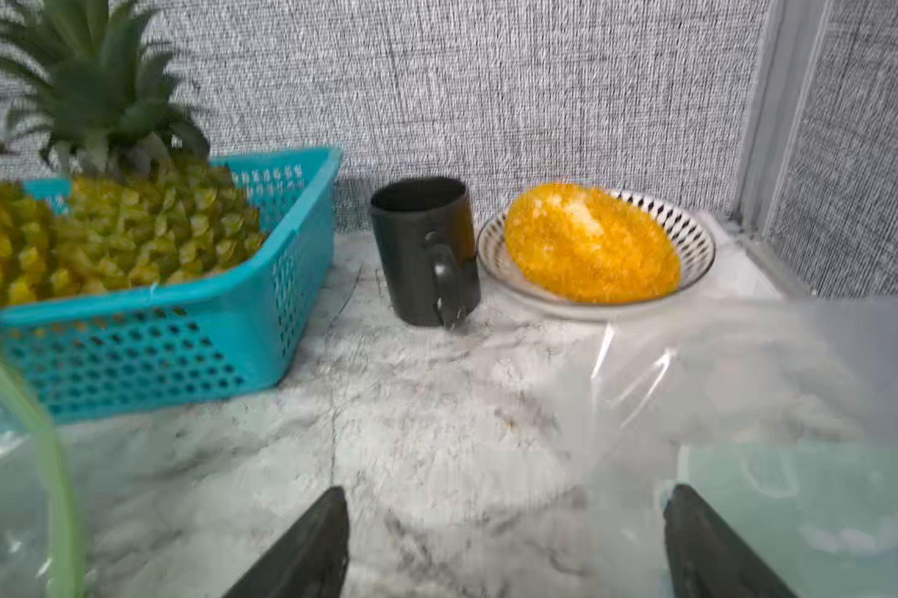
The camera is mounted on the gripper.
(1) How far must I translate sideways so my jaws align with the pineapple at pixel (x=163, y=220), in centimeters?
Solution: About 20.5 centimeters left.
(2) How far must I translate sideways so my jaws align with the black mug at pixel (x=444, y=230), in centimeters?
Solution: About 5.1 centimeters left.
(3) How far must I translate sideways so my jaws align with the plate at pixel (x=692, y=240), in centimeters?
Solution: About 16.6 centimeters right.
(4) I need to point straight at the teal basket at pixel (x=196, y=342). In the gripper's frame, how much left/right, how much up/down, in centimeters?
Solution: Shift 19.5 centimeters left and 5.8 centimeters down.
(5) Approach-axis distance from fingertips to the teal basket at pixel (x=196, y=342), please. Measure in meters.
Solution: Around 0.146 meters forward.
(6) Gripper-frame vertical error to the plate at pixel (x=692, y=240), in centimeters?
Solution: It's 5.0 centimeters down.
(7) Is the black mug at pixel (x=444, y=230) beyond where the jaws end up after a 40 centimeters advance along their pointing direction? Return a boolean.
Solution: False
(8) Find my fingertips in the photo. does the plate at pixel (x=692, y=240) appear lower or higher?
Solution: In the photo, the plate at pixel (x=692, y=240) appears higher than the fingertips.
